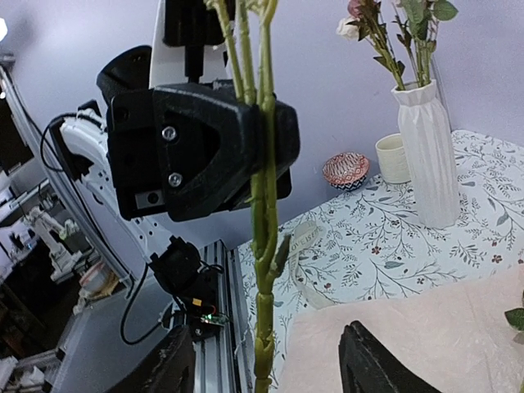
Query: right of the claw: the white vase located at x=422, y=116? (Y/N)
Result: Y
Query: Exercise: find the lateral displacement from the fingertips to the pink wrapping paper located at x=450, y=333. Tell me briefly.
Result: Close to 22.2cm to the right.
Query: How deep is the pink wrapping paper relative to the fingertips, in the gripper's pointing direction? Tell me briefly.
Result: Roughly 9.4cm.
Query: For alignment with the white vase located at x=422, y=116, how much vertical motion in the tool frame does the gripper need? Answer in a sentence.
Result: Shift 4.4cm up to line up.
Query: How far ahead along the tool axis is the white vase located at x=422, y=116 from the TCP? Tell me briefly.
Result: 28.3cm forward.
Query: How far above or below the gripper's pointing line is the pink wrapping paper in the wrist camera image? Tell me briefly.
Result: Looks like 16.8cm down.
